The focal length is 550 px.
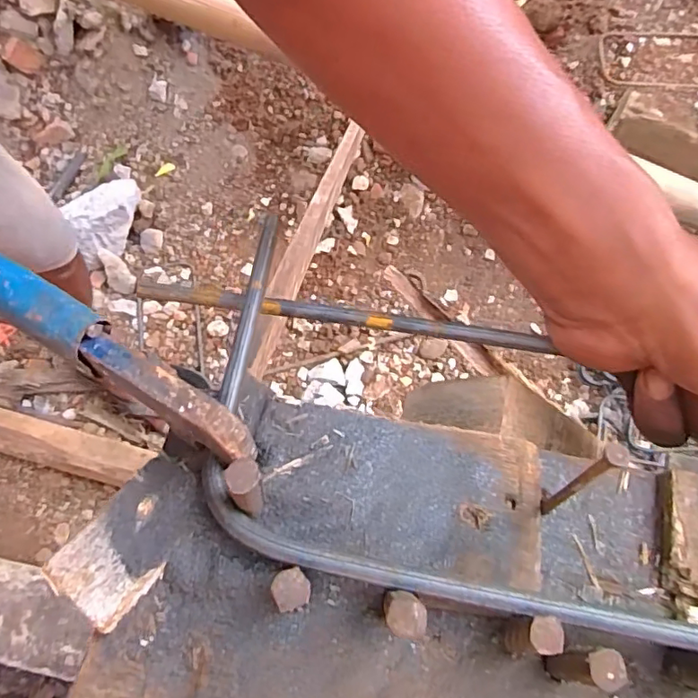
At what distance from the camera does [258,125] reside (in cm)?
105.5

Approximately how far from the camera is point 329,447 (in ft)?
0.657

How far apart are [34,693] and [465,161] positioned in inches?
36.16

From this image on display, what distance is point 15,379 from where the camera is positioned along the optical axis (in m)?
0.951

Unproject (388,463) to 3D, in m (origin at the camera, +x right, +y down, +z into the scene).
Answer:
(0.014, 0.042, 0.201)

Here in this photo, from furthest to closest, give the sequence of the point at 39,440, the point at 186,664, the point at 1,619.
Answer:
the point at 39,440
the point at 1,619
the point at 186,664

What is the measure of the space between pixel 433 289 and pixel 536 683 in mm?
895

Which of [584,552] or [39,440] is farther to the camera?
[39,440]

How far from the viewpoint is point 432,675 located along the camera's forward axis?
171 millimetres

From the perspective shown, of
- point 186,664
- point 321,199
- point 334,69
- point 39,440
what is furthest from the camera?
point 39,440

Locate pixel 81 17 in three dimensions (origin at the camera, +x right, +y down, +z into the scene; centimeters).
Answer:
(-49.9, -61.7, 102.0)

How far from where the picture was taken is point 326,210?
59.1cm

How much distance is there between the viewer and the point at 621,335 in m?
0.201

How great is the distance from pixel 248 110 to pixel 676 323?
1.021 meters

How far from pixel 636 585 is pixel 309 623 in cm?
11.2

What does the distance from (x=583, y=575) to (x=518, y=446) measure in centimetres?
4.8

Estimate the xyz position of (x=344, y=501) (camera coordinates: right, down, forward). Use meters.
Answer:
(-0.001, 0.054, 0.191)

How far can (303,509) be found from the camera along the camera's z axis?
18.7 cm

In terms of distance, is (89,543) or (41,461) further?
(41,461)

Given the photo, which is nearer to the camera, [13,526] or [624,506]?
[624,506]

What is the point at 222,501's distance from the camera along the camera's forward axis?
178mm

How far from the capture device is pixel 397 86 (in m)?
0.189

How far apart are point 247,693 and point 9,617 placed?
2.750 ft
